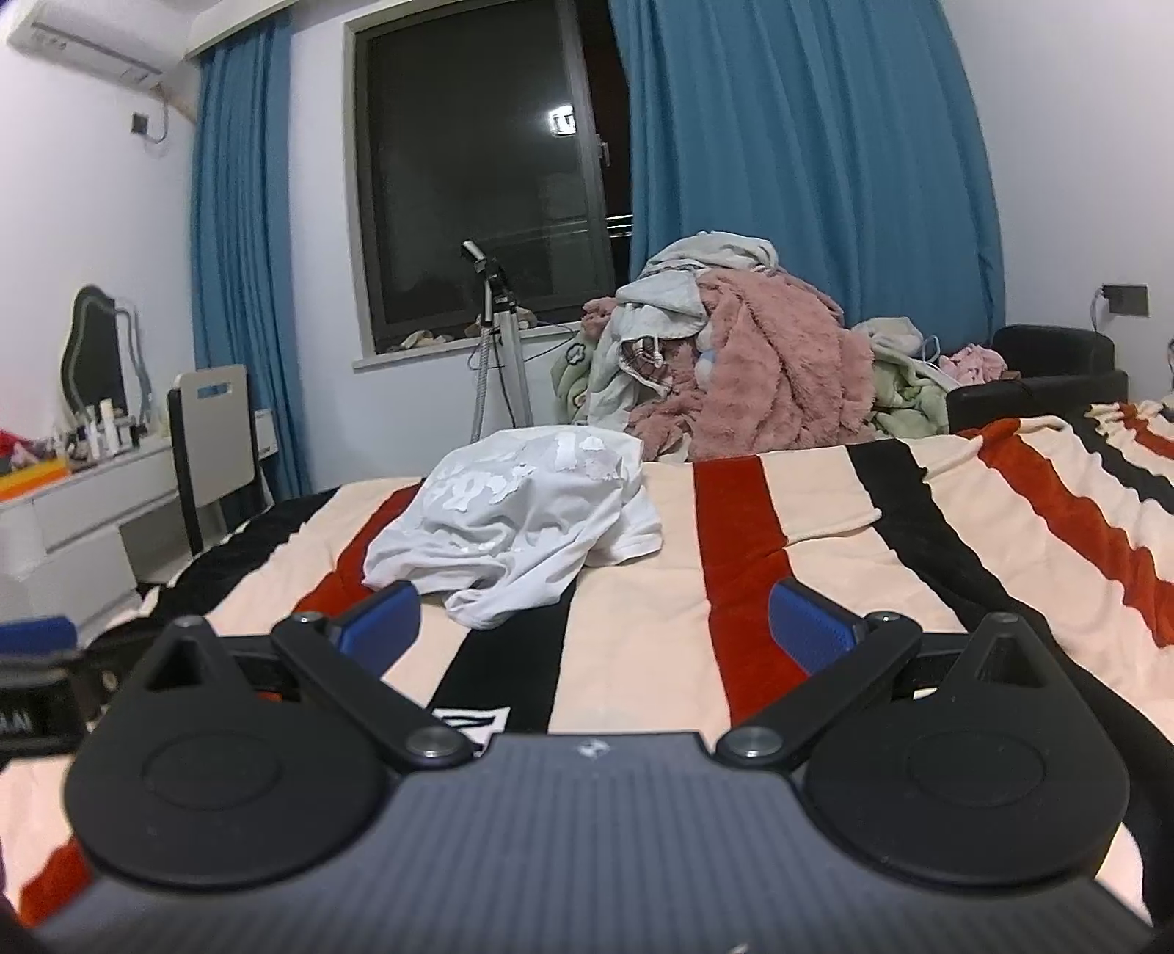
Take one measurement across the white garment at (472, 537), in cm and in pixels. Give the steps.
Real span ≈ 30.0 cm
Endpoints: (364, 578), (641, 474)
Span in pixels = √((641 − 364)² + (578 − 474)²) = 296 px
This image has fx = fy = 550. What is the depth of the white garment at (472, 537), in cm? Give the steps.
Depth = focal length × real span ÷ span in pixels = 550 × 30.0 ÷ 296 = 55.7 cm
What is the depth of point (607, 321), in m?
1.438
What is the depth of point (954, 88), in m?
1.404
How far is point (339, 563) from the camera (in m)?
0.545
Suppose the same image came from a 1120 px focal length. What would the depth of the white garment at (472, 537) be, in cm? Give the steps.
Depth = focal length × real span ÷ span in pixels = 1120 × 30.0 ÷ 296 = 113.5 cm
